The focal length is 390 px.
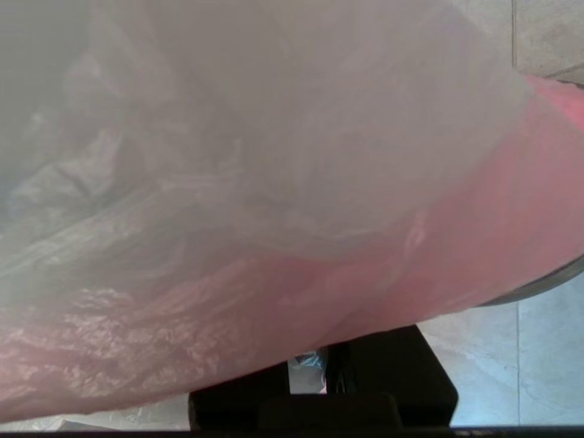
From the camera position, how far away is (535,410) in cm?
65.1

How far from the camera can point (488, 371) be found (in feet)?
1.917

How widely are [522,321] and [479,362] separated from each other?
0.094m

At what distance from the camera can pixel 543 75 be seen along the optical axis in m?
0.337

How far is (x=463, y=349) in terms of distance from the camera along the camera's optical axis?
552 millimetres

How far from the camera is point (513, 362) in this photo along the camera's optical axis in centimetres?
57.3

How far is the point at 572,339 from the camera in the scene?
54.3 centimetres

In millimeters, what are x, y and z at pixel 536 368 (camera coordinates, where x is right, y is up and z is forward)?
(343, -211, 581)

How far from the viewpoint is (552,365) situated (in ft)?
1.894

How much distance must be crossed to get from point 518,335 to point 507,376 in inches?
3.78

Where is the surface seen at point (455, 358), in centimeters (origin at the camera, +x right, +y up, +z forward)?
(22.6, -19.4, 56.5)

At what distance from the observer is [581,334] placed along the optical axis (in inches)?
21.11

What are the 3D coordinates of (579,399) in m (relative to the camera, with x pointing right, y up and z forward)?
(0.434, -0.274, 0.631)

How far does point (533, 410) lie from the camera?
25.72 inches
